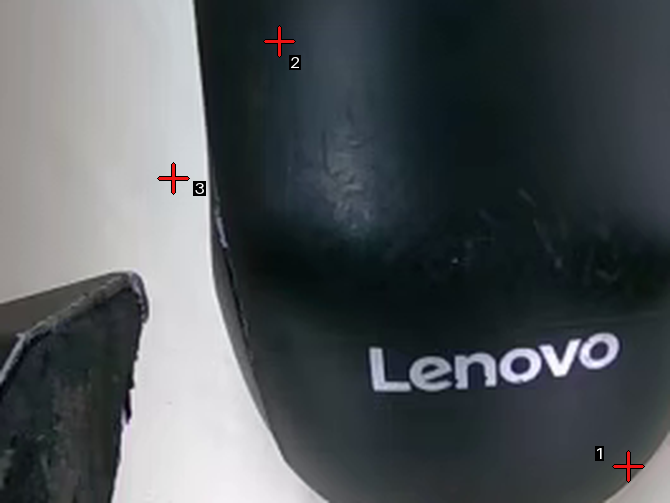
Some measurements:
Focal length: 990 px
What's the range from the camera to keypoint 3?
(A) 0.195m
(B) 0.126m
B
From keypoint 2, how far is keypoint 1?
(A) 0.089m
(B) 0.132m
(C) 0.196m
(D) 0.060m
D
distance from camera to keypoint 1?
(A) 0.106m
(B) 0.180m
A
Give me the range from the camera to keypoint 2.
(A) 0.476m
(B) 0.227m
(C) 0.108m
C
